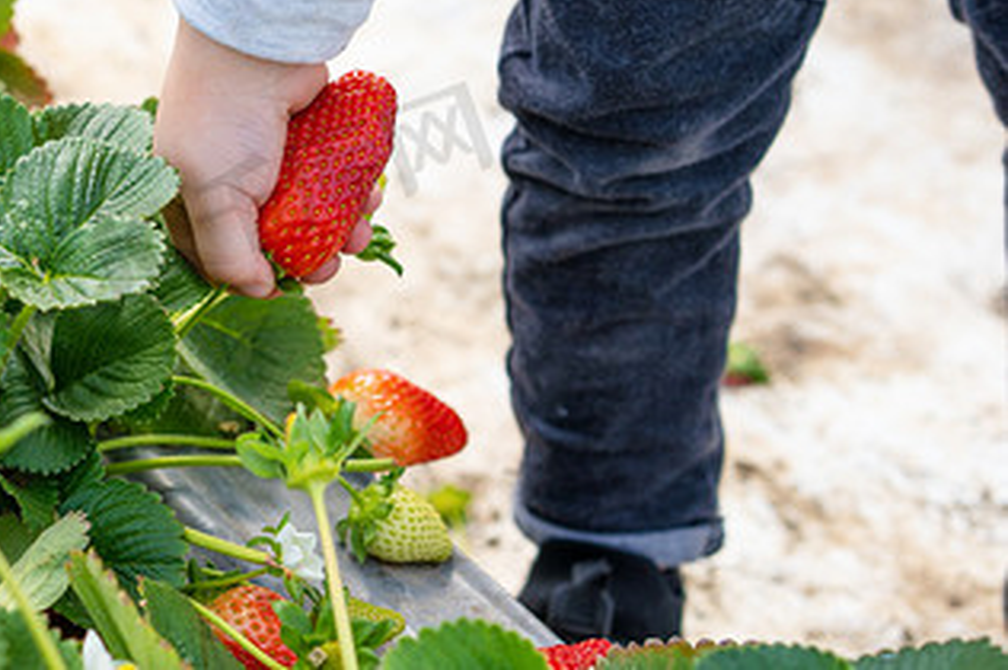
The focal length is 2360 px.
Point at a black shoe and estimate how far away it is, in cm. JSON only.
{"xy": [601, 595], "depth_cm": 84.2}
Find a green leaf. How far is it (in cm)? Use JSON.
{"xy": [59, 228], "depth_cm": 54.8}
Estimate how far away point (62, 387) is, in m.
0.58
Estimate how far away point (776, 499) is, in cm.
100.3
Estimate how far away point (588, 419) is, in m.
0.84
